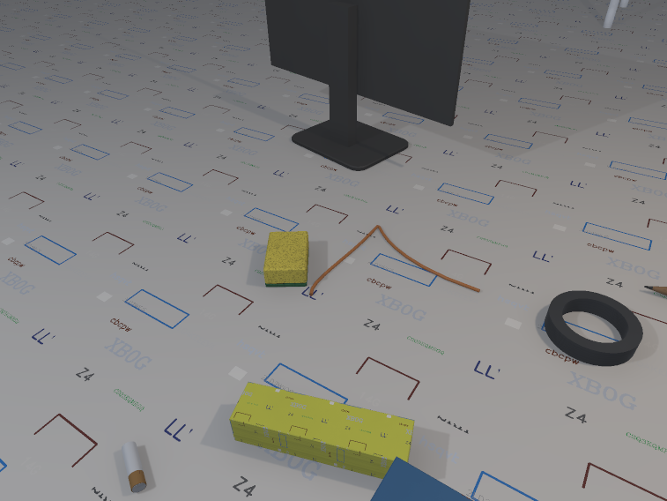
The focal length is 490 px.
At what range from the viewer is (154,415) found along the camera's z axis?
54.0cm

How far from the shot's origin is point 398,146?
3.369ft

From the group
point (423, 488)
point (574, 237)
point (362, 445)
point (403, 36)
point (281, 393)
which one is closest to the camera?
point (423, 488)

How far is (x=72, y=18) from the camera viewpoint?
81.34 inches

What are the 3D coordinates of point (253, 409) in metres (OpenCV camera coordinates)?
(-0.082, 0.162, 0.497)

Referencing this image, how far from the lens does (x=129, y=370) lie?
0.590 metres

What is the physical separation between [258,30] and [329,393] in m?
1.656

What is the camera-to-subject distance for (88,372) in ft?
1.930

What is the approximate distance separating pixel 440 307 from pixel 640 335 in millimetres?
236

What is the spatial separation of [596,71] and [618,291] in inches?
38.76

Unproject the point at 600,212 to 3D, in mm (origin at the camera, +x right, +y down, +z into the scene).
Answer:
(457, -66, 837)

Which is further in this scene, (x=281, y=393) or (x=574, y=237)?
(x=574, y=237)

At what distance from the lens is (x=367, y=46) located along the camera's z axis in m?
0.904

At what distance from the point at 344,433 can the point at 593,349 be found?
0.314m

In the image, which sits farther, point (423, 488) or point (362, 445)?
point (362, 445)

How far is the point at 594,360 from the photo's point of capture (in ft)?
1.895

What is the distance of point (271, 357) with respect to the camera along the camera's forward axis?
60.1 centimetres

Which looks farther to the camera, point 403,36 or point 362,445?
point 403,36

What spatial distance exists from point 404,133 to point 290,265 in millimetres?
550

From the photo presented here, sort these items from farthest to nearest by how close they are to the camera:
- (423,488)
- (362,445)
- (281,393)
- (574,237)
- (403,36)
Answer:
(403,36) > (574,237) > (281,393) > (362,445) > (423,488)

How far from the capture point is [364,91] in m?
0.961

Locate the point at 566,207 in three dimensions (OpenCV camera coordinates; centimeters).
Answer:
(40.6, -7.4, 85.0)

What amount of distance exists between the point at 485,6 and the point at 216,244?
1.857m
